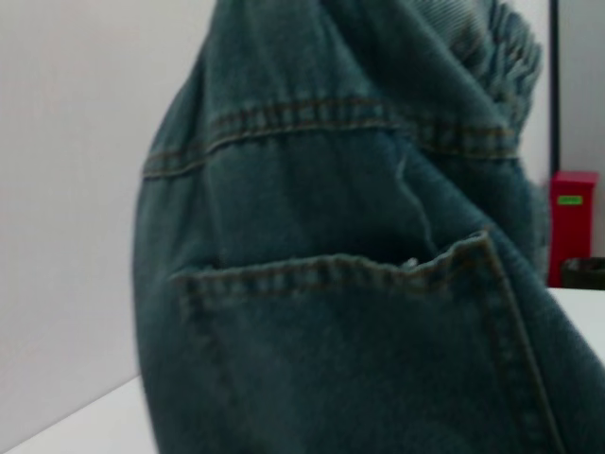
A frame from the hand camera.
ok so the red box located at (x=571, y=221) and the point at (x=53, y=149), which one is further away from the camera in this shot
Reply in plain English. The red box located at (x=571, y=221) is more distant.
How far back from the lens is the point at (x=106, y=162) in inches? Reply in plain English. About 18.1 in.
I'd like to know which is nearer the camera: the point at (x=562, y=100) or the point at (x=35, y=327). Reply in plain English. the point at (x=35, y=327)
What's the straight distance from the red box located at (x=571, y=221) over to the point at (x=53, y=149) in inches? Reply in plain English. approx 61.6 in
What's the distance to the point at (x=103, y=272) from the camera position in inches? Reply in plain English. Roughly 18.8 in from the viewpoint.
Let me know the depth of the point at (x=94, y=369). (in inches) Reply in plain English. Around 18.8 in.
